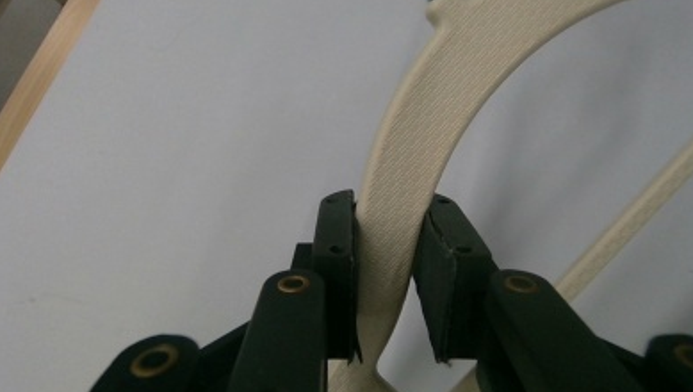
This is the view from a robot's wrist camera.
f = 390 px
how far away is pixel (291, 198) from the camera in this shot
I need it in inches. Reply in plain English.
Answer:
Pixel (291, 198) is at a depth of 7.2 inches.
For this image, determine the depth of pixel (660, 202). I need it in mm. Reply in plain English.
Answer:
Looking through the camera, pixel (660, 202) is about 128 millimeters away.
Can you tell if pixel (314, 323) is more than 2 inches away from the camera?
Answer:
Yes
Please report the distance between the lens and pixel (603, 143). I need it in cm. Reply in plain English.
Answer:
Along the camera's viewing axis, pixel (603, 143) is 14.3 centimeters out.
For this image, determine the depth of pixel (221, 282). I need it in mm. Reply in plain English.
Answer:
From the lens, pixel (221, 282) is about 179 millimeters away.
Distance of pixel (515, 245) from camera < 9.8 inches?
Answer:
Yes
